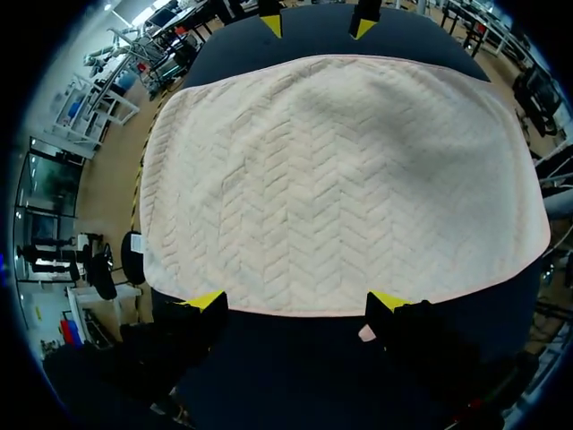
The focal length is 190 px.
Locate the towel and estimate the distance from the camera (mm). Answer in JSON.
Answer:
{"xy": [339, 179], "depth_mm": 174}

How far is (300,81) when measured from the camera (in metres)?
0.193

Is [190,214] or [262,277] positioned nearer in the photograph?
[262,277]

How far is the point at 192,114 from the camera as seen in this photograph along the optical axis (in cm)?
22.7

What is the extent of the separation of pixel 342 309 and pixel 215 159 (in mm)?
217

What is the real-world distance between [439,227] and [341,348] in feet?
0.521

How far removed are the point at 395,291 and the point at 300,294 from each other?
92mm

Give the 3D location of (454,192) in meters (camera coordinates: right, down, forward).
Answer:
(0.174, -0.032, 0.149)

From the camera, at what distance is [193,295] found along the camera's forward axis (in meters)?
0.193

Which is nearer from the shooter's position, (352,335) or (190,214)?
(352,335)

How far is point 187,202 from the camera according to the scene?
209mm

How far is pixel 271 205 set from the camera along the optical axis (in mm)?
186

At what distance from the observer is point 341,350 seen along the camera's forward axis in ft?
0.521

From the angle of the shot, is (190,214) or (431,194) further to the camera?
(190,214)

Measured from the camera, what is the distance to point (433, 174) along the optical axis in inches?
6.16

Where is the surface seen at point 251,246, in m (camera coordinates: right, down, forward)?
(-0.043, 0.025, 0.185)

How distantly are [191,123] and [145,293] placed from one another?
1.554 metres

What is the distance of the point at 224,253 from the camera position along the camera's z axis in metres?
0.191
